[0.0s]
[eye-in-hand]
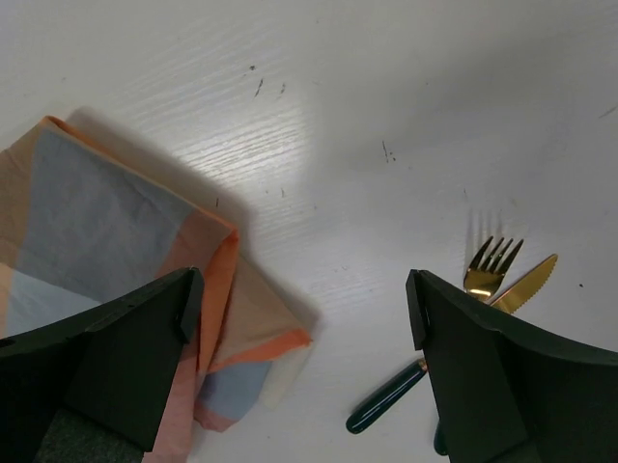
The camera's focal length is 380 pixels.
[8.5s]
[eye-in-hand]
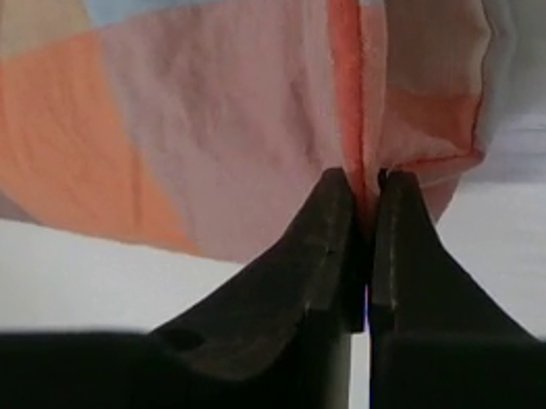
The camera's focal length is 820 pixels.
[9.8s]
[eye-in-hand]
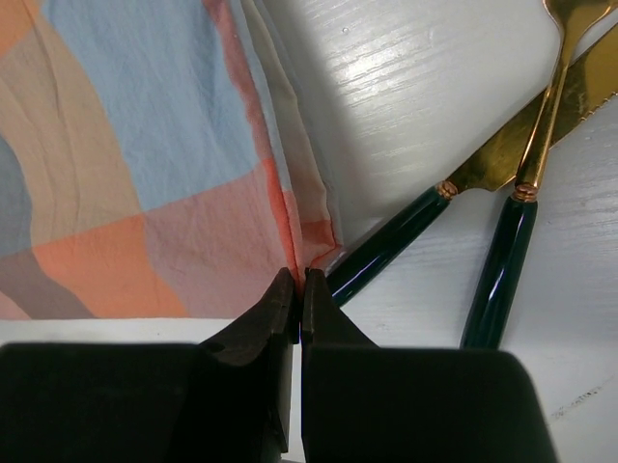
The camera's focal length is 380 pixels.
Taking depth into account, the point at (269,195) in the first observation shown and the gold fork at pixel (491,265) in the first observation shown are 6 inches apart.
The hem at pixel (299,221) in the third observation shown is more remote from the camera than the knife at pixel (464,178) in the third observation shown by 1 inch.
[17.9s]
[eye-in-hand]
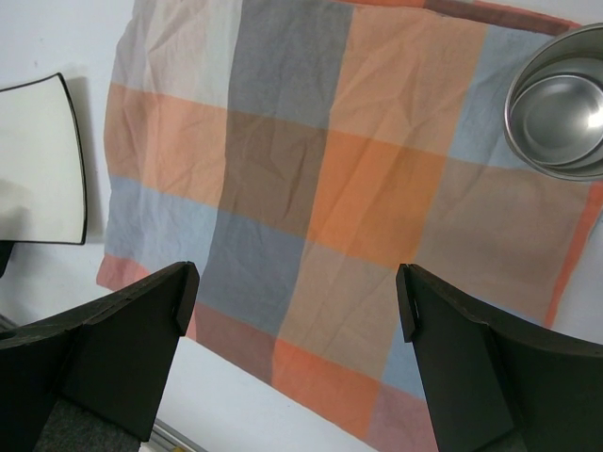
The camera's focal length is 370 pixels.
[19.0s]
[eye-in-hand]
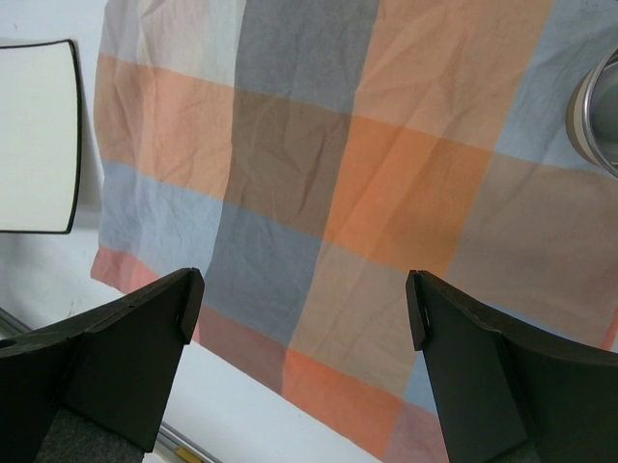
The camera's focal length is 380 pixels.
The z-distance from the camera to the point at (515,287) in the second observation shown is 8 inches.
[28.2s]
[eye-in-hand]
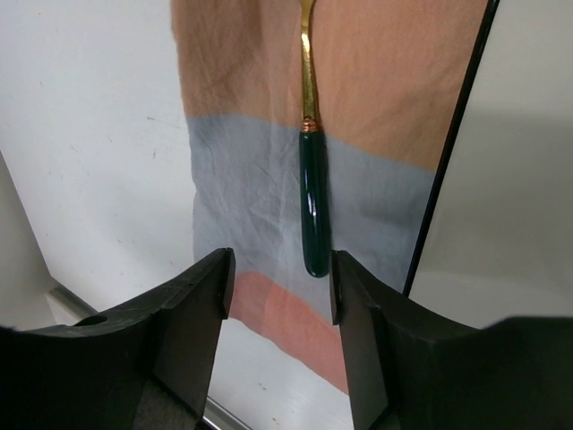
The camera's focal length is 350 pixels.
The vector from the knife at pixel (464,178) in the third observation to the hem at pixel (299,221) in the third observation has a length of 3 inches.
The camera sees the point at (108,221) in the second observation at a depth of 11 inches.
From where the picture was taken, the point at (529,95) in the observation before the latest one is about 9 inches away.
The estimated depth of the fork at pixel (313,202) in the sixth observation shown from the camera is 7 inches.
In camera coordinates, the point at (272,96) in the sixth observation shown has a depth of 6 inches.
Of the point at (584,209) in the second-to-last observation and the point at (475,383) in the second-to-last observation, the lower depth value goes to the point at (475,383) in the second-to-last observation.
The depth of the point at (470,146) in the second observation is 7 inches.
